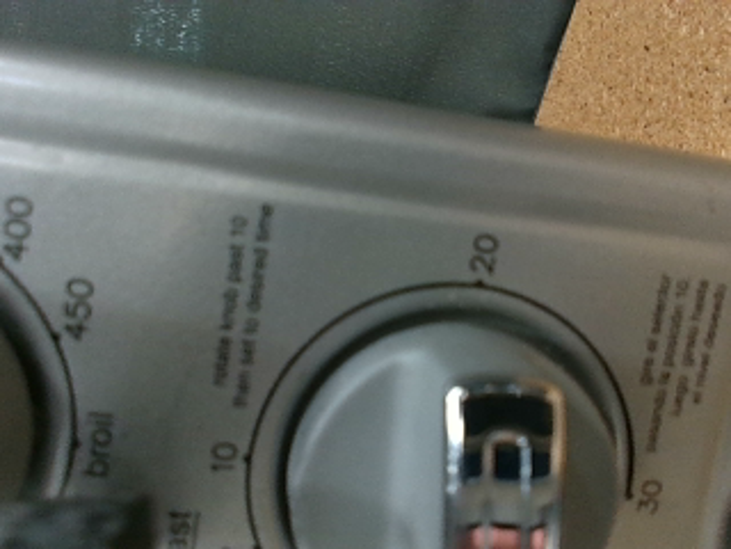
Distance, the temperature dial at (33, 344) to the point at (528, 213)? I need it in centimetres. Answer in a sentence. As the crow flies, the temperature dial at (33, 344) to the point at (528, 213) is 5.2cm.
Judge whether the temperature dial at (33, 344) lies more than 10cm away from the camera. (yes/no) No.
Report the depth value at the point at (608, 193). I need it in centimetres. Answer in a sentence. The range from the camera to the point at (608, 193) is 7.5cm.
Measure how far the point at (608, 193) and the point at (147, 486) are from each other. I need it in centimetres. Answer in a sentence. The point at (147, 486) lies at a distance from the point at (608, 193) of about 5.7cm.
So is the point at (117, 110) further from the camera than 3.8cm, would you say? (yes/no) Yes.
